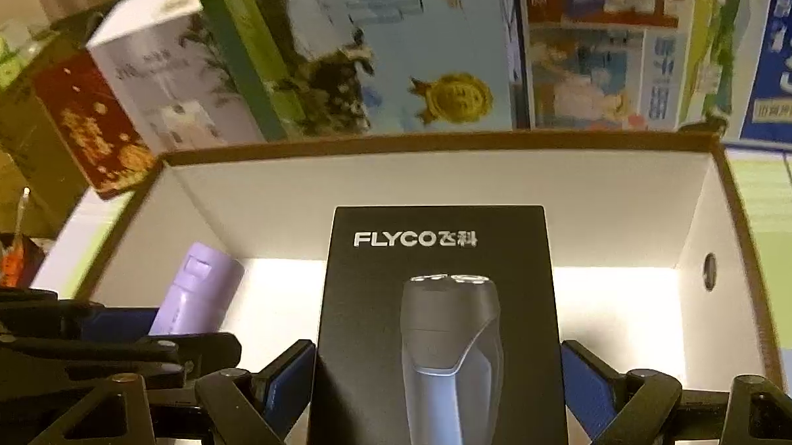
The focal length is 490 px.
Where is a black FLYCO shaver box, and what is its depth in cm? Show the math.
Pixel: (442, 321)
Edges: (319, 350), (559, 350)
Span in the image = 559 - 319 = 240 px
True span ~ 6.8 cm
Distance = focal length * true span / span in the image = 490 * 6.8 / 240 = 13.9 cm
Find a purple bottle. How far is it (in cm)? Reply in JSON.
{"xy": [199, 288], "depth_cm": 19.1}
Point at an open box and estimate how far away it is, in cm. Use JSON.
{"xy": [669, 196], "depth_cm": 24.9}
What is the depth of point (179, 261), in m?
0.31
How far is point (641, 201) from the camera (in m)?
0.26
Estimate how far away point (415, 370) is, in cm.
13.0
